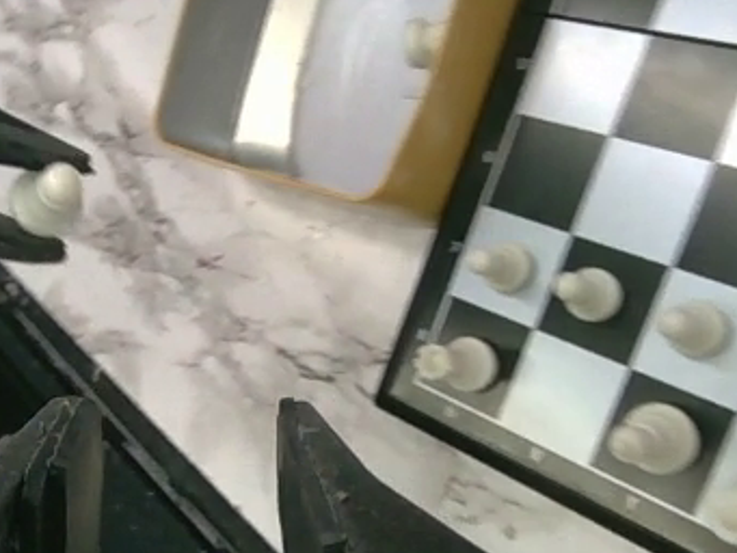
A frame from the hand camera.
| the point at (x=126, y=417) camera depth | 16.6 inches |
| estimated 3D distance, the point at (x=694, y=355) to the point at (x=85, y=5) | 13.6 inches |
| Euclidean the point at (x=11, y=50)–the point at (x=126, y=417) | 8.9 inches |
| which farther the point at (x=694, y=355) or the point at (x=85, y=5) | The point at (x=85, y=5) |
